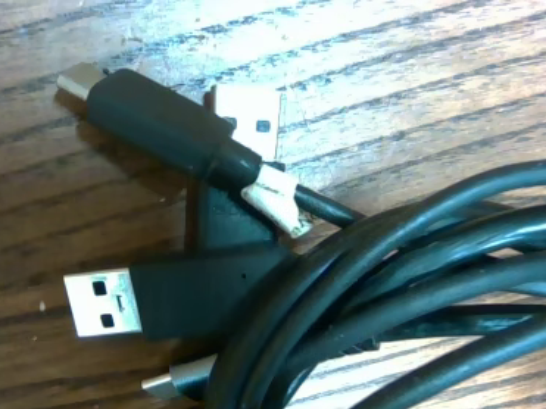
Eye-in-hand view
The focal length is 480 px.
Prompt: How wide do my fingers need to spread to hold the silver USB plug at (100, 293)? No need to be exact. Tell me briefly.
Response: Close to 11 mm.

Prompt: How far off is the silver USB plug at (100, 293) from whoever took this picture? No need to be exact. Tell me briefly.
Response: 88 mm, roughly.

